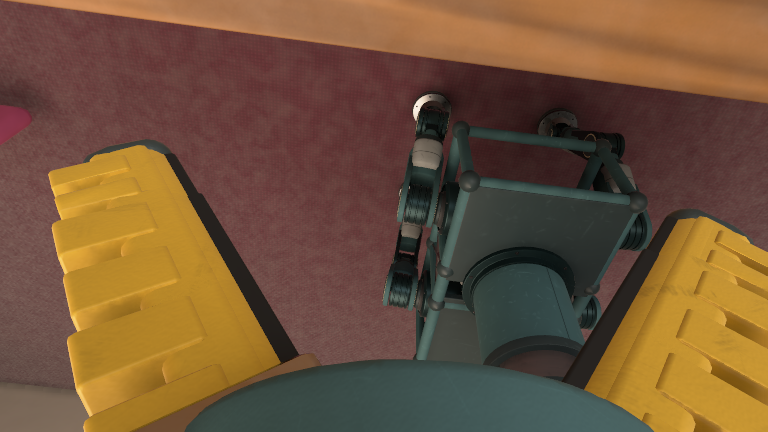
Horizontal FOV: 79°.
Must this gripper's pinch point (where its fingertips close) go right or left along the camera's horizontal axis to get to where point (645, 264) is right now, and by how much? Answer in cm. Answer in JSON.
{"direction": "right", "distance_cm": 4.4}

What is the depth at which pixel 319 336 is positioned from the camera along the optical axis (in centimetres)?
175.5

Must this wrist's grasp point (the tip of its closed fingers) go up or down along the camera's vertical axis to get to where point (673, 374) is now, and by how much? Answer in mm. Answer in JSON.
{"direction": "down", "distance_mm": 21}

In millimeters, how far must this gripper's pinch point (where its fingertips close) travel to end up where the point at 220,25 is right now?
288

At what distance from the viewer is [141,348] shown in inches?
2.44

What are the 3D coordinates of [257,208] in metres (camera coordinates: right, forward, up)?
(-0.377, 1.401, 0.022)

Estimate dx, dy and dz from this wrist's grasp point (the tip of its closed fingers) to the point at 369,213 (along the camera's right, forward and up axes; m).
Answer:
(-0.051, 1.273, 0.010)

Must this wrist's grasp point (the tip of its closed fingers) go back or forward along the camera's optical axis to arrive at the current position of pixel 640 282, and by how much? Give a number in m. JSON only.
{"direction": "back", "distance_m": 0.029}

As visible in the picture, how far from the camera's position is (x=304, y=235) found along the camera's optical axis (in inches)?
57.33

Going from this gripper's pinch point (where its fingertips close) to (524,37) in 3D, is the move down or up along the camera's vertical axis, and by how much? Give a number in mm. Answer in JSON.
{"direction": "up", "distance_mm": 128}

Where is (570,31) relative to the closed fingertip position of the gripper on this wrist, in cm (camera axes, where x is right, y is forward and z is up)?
(12.2, 20.9, 13.1)

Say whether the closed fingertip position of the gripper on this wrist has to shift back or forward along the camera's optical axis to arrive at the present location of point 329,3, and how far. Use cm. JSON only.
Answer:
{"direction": "forward", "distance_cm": 20.6}

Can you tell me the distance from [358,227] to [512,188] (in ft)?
2.488

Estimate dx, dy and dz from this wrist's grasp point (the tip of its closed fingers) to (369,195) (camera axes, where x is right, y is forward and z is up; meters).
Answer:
(-0.050, 1.233, 0.061)

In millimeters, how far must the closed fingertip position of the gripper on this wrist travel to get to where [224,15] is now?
285

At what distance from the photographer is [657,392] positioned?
0.067 m

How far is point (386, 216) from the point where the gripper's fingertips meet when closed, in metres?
1.276

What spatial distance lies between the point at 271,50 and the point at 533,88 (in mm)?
632

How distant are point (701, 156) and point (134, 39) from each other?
144.3cm

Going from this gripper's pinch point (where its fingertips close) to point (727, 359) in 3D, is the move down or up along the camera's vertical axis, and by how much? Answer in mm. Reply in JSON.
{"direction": "down", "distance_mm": 20}
